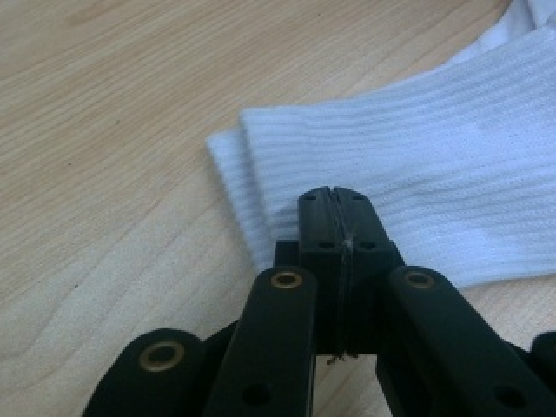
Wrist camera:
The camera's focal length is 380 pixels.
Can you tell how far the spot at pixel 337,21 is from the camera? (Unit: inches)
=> about 6.0 in
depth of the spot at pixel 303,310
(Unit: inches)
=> about 2.5 in
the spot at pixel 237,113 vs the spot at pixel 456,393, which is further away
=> the spot at pixel 237,113
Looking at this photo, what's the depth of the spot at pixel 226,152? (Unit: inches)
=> about 5.1 in
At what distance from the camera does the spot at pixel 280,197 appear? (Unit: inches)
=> about 4.1 in
